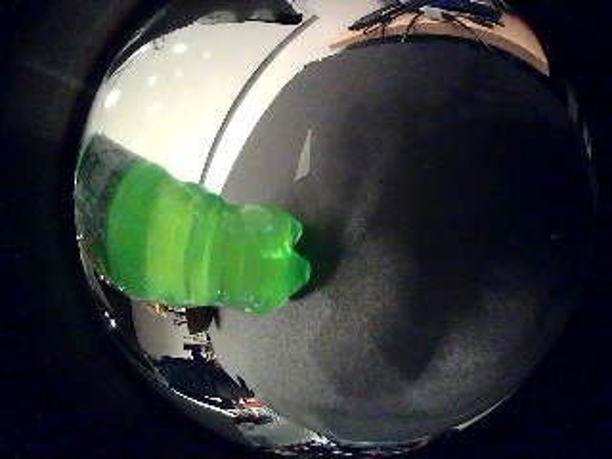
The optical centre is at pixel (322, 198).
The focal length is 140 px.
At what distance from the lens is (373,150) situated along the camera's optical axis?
89 mm

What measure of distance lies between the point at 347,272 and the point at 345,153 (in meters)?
0.080

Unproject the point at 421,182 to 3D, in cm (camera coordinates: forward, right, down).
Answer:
(6.3, 4.3, -0.7)

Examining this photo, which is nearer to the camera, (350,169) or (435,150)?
(435,150)

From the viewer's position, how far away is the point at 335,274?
3.04 inches

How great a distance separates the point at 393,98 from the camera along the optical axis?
0.300 feet

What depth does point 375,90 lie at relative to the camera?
0.353ft

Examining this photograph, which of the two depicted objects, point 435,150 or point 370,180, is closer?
point 435,150

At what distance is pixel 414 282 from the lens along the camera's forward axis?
51 mm

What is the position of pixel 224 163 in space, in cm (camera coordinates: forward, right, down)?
(69.5, -61.6, -19.1)

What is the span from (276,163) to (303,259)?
0.157 metres

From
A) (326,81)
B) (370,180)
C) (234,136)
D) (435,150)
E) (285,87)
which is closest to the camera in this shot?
(435,150)

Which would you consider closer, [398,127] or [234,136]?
[398,127]

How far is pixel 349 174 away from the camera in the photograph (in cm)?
9.6

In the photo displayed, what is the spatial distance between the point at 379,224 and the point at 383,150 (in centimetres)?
4.5

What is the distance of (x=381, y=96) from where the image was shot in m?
0.100

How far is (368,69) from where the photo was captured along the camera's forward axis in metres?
0.130

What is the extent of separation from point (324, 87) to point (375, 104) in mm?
140

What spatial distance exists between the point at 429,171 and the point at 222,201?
0.105 m

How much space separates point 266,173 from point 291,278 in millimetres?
184

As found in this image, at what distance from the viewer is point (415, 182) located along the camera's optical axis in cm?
6.5

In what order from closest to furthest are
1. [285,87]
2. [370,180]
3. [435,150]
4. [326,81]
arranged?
[435,150]
[370,180]
[326,81]
[285,87]

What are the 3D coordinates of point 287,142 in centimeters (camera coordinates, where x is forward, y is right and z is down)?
(19.6, -6.4, -7.8)
